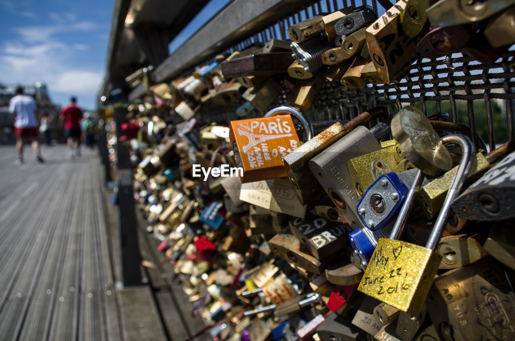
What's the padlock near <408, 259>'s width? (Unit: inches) 1.3 inches
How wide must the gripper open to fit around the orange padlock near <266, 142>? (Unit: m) 0.050 meters
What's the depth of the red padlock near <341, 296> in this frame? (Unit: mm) 360 millimeters
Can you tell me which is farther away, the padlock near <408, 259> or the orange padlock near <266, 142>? The orange padlock
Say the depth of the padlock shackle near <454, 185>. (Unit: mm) 242 millimeters
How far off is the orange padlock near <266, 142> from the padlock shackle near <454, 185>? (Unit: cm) 14.1 centimeters
